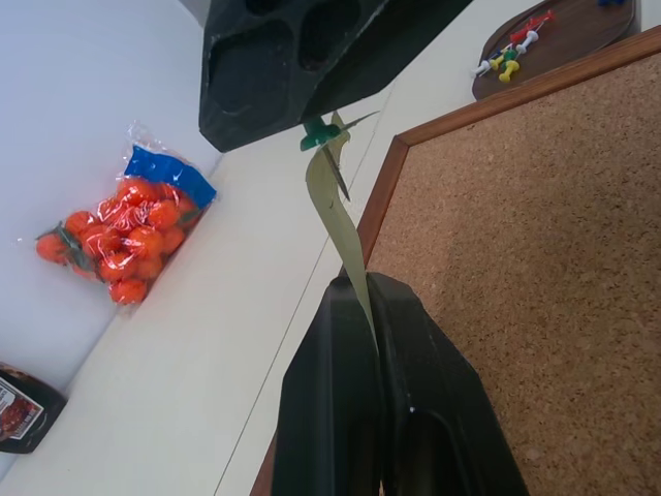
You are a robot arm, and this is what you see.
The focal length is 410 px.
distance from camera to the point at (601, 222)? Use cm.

approximately 15.3 centimeters

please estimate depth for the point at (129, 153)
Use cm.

approximately 60.5 centimeters

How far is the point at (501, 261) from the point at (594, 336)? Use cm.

approximately 5.0 centimeters

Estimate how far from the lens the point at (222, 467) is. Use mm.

approximately 227 millimeters

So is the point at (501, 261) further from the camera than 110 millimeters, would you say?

yes

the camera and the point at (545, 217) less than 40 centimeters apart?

yes

